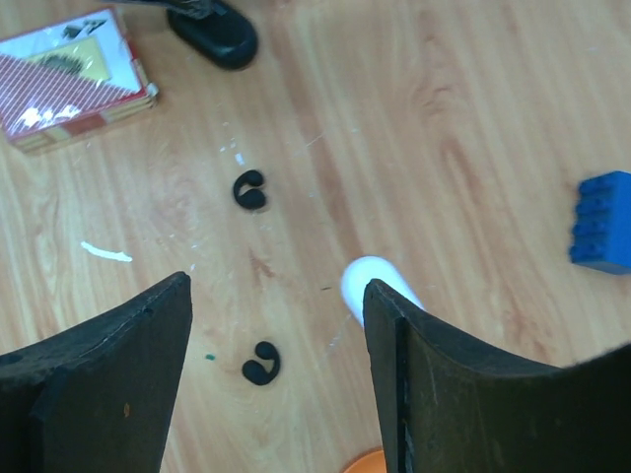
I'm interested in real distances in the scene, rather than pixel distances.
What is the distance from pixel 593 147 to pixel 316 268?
23.3 cm

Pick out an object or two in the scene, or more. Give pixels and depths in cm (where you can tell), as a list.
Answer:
- red card deck (65,79): 25.3 cm
- white charging case (360,275)

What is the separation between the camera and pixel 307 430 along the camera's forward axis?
0.274 meters

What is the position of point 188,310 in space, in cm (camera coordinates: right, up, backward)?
(-4.3, -2.5, -14.3)

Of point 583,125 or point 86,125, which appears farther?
point 583,125

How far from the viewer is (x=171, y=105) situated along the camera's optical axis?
282mm

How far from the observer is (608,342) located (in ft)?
1.033

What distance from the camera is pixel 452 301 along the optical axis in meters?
0.299

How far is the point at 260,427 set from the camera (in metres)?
0.269

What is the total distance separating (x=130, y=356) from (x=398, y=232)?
0.232 m

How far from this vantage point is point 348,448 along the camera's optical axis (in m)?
0.277

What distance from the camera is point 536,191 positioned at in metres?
0.319

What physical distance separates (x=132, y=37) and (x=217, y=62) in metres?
0.064

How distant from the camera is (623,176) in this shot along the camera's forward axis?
11.58 inches

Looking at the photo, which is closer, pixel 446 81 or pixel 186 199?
pixel 186 199

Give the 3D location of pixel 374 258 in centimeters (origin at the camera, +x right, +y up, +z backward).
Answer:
(3.8, -1.4, -27.7)

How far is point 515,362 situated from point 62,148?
0.951 feet

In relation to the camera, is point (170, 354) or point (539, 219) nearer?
point (170, 354)
